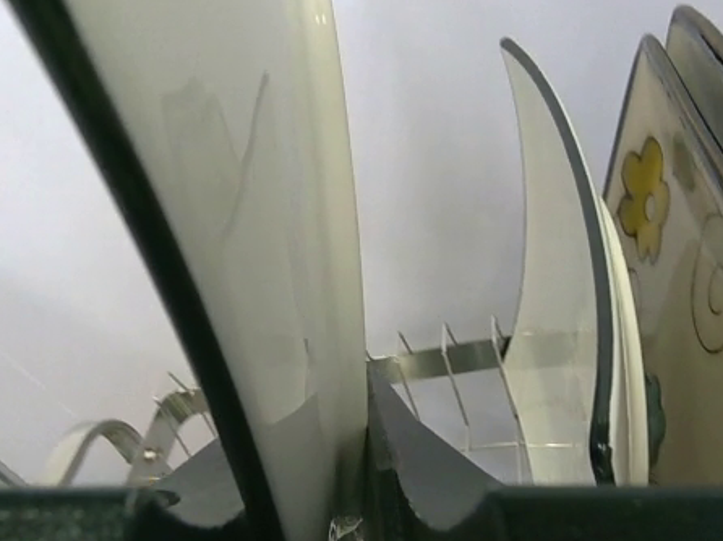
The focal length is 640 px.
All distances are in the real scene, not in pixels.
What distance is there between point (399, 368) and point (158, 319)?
273mm

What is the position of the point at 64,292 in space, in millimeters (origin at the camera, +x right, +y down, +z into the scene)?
(-278, 21, 580)

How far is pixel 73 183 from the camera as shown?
0.49 m

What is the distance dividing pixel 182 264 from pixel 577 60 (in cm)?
35.7

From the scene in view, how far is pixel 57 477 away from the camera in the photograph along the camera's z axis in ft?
1.19

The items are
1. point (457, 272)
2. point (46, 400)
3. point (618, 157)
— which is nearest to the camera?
point (618, 157)

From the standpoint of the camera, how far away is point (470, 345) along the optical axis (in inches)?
15.60

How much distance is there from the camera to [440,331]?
51.2 centimetres

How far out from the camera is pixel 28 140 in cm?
47.6

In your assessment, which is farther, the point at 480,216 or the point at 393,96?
the point at 480,216

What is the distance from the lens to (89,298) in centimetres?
57.9

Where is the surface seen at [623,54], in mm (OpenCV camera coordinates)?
(145, -120, 361)

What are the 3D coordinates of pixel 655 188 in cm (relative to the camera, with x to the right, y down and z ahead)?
(11.4, -3.2, 25.2)

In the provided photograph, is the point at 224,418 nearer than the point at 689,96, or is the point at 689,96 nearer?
the point at 224,418

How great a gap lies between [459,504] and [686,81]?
20.0 cm

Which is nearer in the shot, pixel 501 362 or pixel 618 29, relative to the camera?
pixel 618 29

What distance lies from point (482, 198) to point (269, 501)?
0.38 metres

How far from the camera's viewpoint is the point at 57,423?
749 millimetres

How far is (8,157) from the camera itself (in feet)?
1.61

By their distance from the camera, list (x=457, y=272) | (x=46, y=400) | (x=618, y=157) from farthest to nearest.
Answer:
(x=46, y=400), (x=457, y=272), (x=618, y=157)

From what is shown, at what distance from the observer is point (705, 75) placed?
0.689 feet

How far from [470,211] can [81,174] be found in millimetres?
298

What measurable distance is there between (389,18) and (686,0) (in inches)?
6.18
